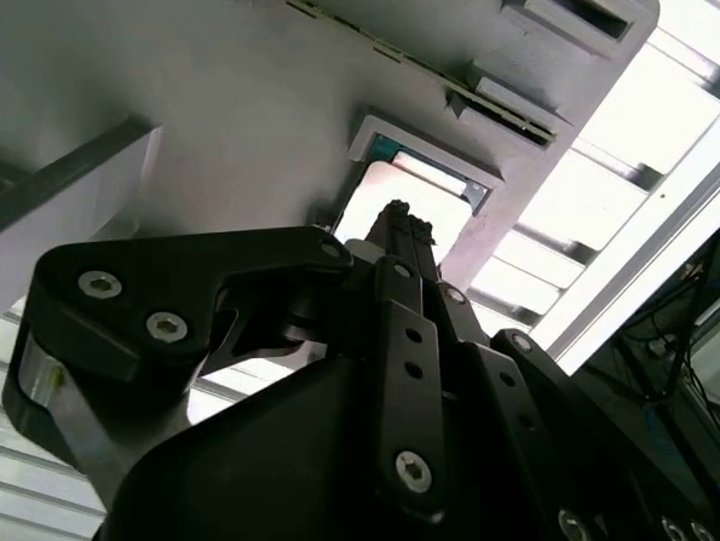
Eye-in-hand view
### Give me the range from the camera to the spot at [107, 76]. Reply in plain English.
Relative to the camera, the spot at [107, 76] sits at a depth of 17.4 cm.

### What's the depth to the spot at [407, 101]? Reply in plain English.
In this image, the depth of the spot at [407, 101] is roughly 17.3 cm.

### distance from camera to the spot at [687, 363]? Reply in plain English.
The spot at [687, 363] is at a depth of 94.8 cm.

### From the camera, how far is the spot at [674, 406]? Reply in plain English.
Along the camera's viewing axis, the spot at [674, 406] is 92.3 cm out.

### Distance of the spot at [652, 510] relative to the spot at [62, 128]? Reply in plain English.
Between the spot at [62, 128] and the spot at [652, 510], the distance is 21.8 cm.

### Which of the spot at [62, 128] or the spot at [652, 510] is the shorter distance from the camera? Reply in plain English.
Comparing the spot at [62, 128] with the spot at [652, 510], the nearer to the camera is the spot at [652, 510].

